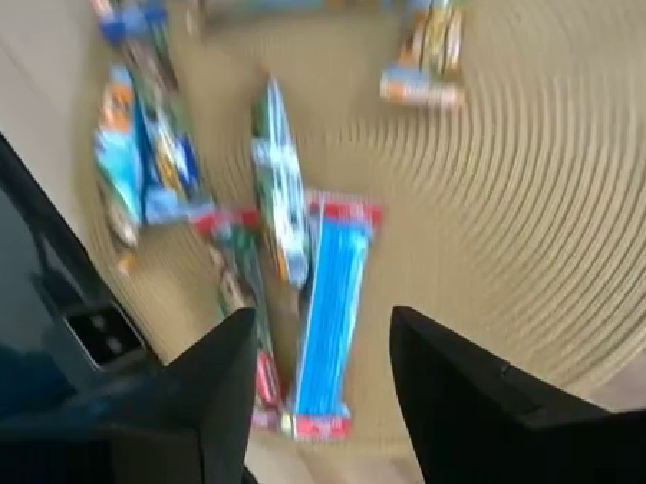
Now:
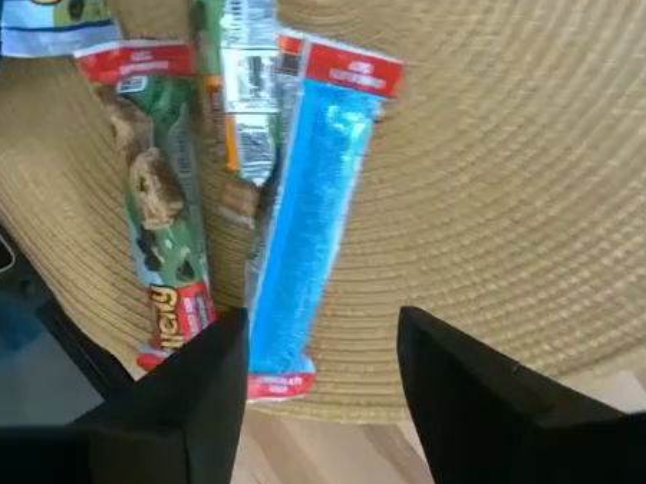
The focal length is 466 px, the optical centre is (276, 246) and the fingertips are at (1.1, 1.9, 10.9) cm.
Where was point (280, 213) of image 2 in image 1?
[314, 302]
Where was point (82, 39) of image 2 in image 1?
[192, 208]
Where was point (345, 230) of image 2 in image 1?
[358, 310]
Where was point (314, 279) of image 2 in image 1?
[341, 344]
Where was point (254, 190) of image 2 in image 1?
[297, 291]
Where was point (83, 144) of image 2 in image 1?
[193, 269]
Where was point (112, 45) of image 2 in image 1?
[210, 210]
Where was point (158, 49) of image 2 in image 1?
[236, 211]
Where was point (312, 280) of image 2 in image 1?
[339, 344]
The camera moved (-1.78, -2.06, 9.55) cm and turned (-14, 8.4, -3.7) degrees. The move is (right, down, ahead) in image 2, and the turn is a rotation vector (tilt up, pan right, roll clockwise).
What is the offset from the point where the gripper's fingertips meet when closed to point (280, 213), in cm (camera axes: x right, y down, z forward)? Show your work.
Match in image 1: (314, 302)
Lens distortion: small
With the camera's turn undone = (314, 302) rotated by (14, -8.4, 3.7) degrees = (245, 188)
Shift in x = 245 - 280 = -35 px
Pixels from centre = 245 - 276 = -31 px
Depth = (focal length * move right - pixels from centre * move ahead) / shift = (466 * (-1.78) - (-31) * 9.55) / (-35) = (-829.48 - (-296.05)) / (-35) = -533.43 / (-35) = 15.2 cm
Right of the camera = (x - centre x) * depth / focal length = (280 - 276) * 15.2 / 466 = 0.1 cm
Down from the camera = (y - centre y) * depth / focal length = (213 - 246) * 15.2 / 466 = -1.1 cm
Offset = (right, down, depth) - fingertips = (0.1, -1.1, 15.2) - (1.1, 1.9, 10.9) = (-1.0, -3.0, 4.3) cm
Between the fingers? no
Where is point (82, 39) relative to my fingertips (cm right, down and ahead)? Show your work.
Match in image 1: (192, 208)
Lens distortion: small
With the camera's turn undone = (192, 208) rotated by (14, -8.4, 3.7) degrees = (119, 76)
Shift in x = 119 - 82 = 37 px
Pixels from centre = 119 - 276 = -157 px
Depth = (focal length * move right - pixels from centre * move ahead) / shift = (466 * (-1.78) - (-157) * 9.55) / 37 = (-829.48 - (-1499.35)) / 37 = 669.87 / 37 = 18.1 cm
Right of the camera = (x - centre x) * depth / focal length = (82 - 276) * 18.1 / 466 = -7.5 cm
Down from the camera = (y - centre y) * depth / focal length = (39 - 246) * 18.1 / 466 = -8.0 cm
Offset = (right, down, depth) - fingertips = (-7.5, -8.0, 18.1) - (1.1, 1.9, 10.9) = (-8.6, -9.9, 7.2) cm
Between the fingers? no
